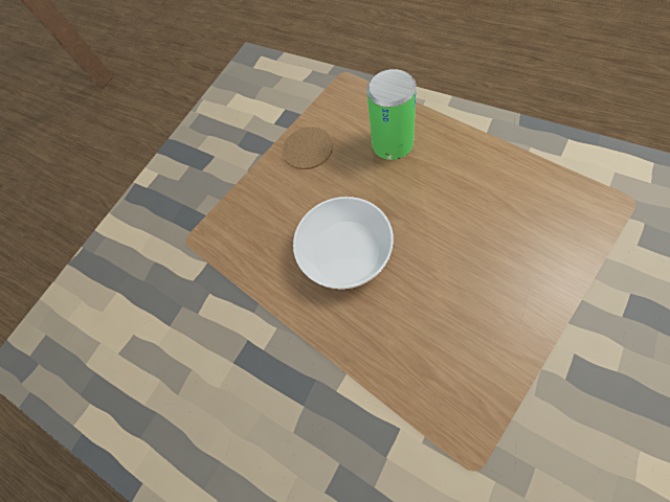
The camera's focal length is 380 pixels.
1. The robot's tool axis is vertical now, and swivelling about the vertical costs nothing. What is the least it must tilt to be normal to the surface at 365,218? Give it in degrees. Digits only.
58
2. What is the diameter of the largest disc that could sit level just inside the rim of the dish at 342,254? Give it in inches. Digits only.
5.2
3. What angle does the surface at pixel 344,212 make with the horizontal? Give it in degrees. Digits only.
59
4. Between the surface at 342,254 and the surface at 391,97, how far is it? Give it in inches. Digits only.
8.7
